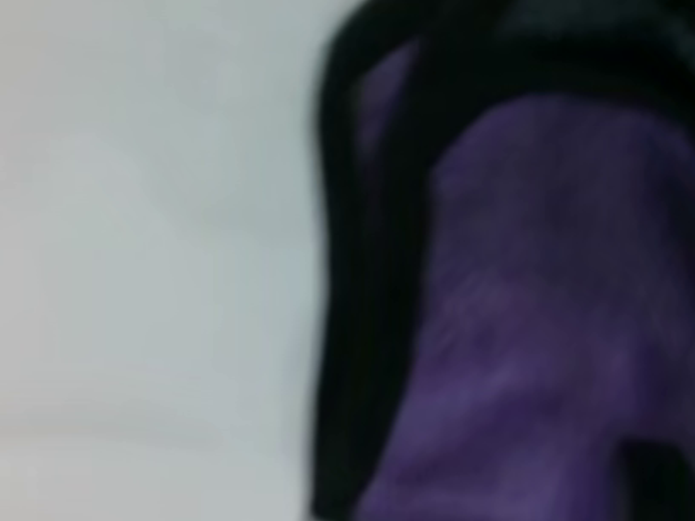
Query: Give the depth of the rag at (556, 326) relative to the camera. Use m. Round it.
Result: Depth: 0.16 m.
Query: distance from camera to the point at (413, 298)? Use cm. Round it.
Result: About 17 cm.
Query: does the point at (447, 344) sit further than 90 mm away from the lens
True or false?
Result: True.
